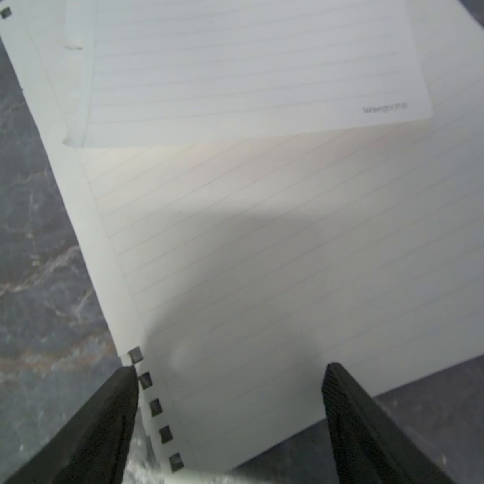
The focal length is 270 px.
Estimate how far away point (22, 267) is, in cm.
11.6
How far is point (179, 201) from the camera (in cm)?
11.3
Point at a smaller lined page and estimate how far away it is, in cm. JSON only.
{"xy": [247, 63], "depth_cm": 11.8}
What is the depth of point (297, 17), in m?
0.119
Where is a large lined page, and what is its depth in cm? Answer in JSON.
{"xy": [309, 251], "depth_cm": 10.6}
